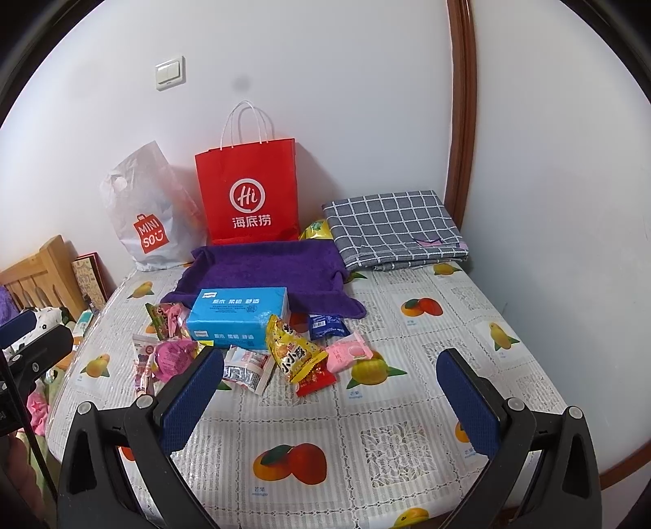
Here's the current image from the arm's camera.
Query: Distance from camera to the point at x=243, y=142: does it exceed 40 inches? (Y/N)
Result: N
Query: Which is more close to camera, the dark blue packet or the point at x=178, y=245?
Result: dark blue packet
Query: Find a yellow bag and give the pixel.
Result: x=295, y=350
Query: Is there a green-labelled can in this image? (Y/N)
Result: N
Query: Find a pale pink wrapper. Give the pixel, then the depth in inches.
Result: x=346, y=354, 13.2 inches
